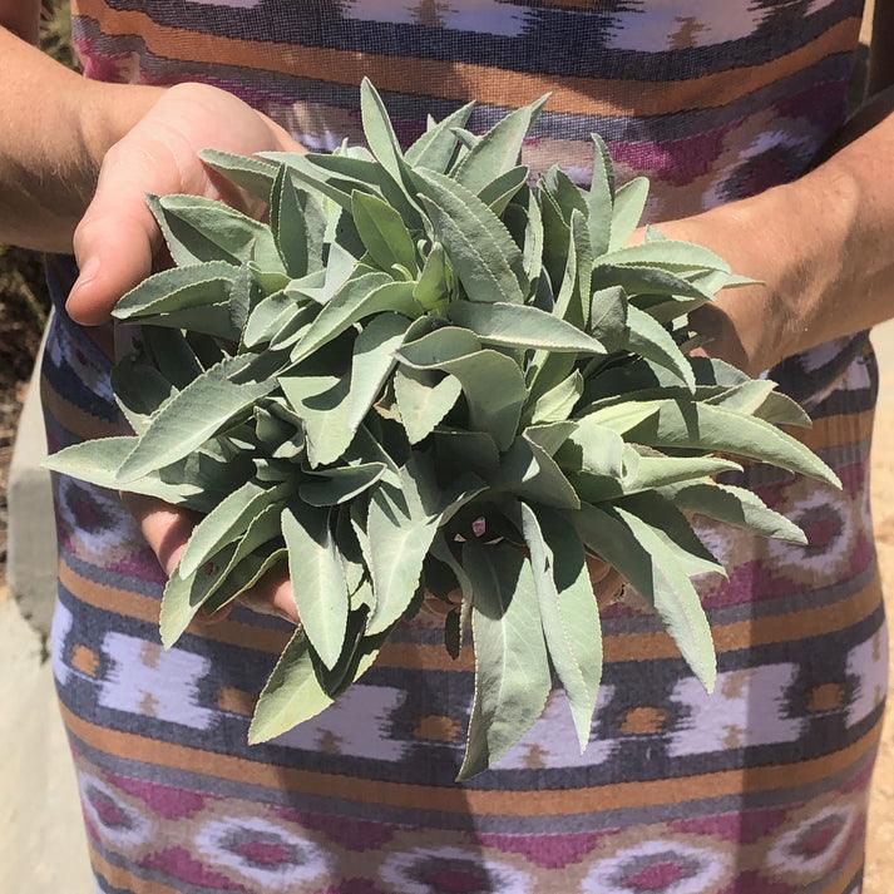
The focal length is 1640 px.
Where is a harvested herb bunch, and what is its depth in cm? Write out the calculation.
Location: (439, 414)
Edges: (119, 320), (834, 483)
Size in the image = sqrt((834 - 119)^2 + (483 - 320)^2) = 733 px
Real size ≈ 26.4 cm
Distance from the camera = focal length * real size / size in the image = 1640 * 26.4 / 733 = 59.1 cm
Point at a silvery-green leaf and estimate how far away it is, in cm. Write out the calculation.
Location: (502, 653)
Edges: (502, 756), (504, 546)
Size in the image = sqrt((504 - 502)^2 + (756 - 546)^2) = 210 px
Real size ≈ 7.4 cm
Distance from the camera = focal length * real size / size in the image = 1640 * 7.4 / 210 = 57.8 cm
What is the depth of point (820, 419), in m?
0.772
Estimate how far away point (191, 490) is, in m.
0.615
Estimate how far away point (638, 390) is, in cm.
61.4
